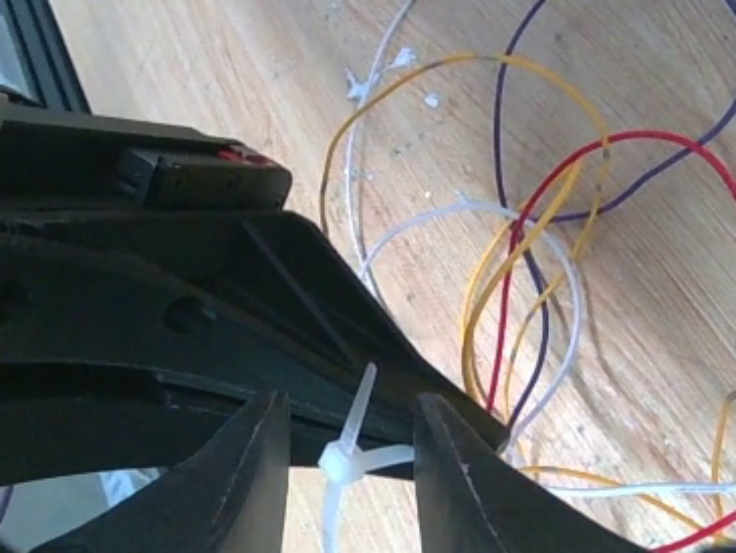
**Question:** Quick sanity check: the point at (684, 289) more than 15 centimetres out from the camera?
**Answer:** Yes.

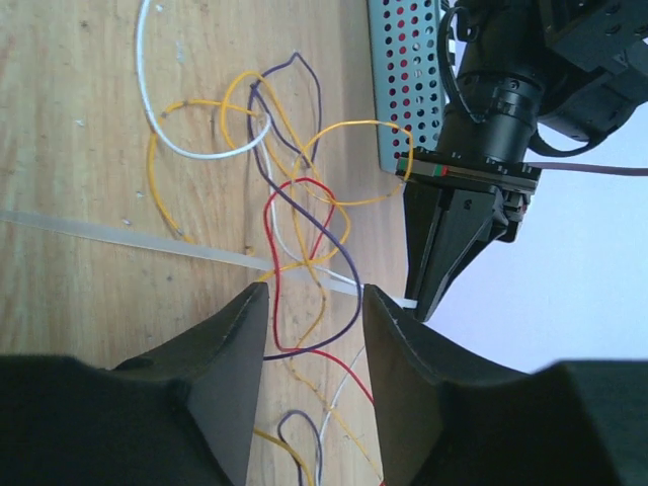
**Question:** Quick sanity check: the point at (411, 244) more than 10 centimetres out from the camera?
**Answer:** Yes.

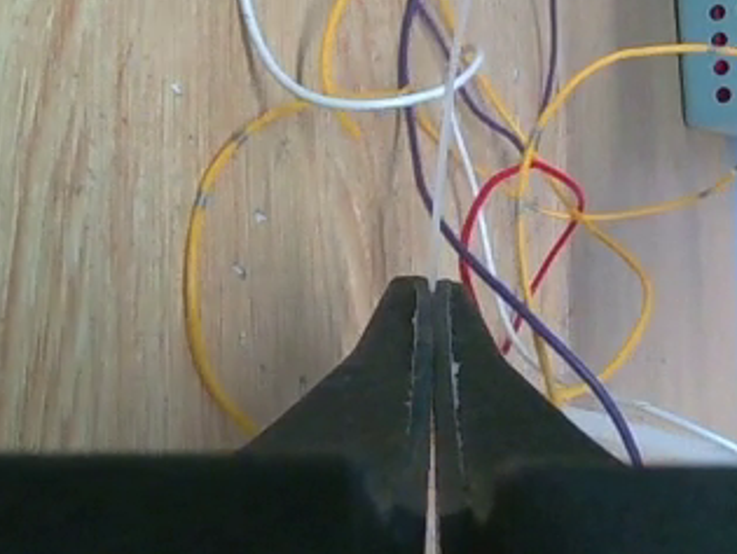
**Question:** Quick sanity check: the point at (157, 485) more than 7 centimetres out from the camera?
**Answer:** No.

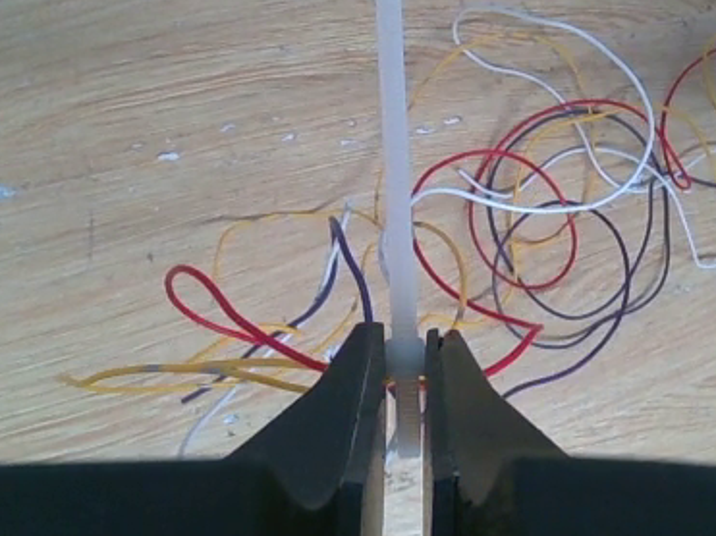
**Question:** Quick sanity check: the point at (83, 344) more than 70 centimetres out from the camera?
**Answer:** No.

